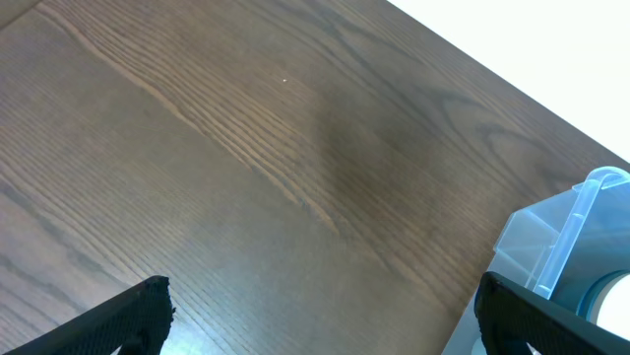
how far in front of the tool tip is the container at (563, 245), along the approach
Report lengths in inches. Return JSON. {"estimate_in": 6.4}
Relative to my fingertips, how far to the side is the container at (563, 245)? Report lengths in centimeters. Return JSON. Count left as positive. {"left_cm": -22.6}
